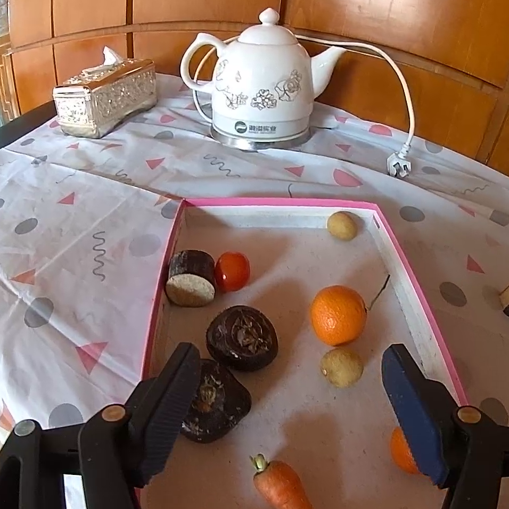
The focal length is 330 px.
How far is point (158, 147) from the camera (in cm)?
40.7
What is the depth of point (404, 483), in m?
0.151
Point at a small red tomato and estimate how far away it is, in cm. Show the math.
Location: (232, 265)
Edge pixels: (232, 252), (232, 290)
Span in pixels = 290 - 252 = 38 px
True span ~ 2.8 cm
Distance = focal length * true span / span in pixels = 330 * 2.8 / 38 = 24.3 cm
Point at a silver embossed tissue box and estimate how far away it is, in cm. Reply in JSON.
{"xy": [96, 99], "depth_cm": 39.7}
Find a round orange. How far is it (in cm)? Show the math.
Location: (338, 311)
Edge pixels: (328, 286), (347, 343)
Span in pixels = sqrt((347 - 328)**2 + (343 - 286)**2) = 60 px
True span ~ 3.8 cm
Distance = focal length * true span / span in pixels = 330 * 3.8 / 60 = 20.9 cm
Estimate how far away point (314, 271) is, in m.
0.268
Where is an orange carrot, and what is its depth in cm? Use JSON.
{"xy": [276, 482], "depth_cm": 13.4}
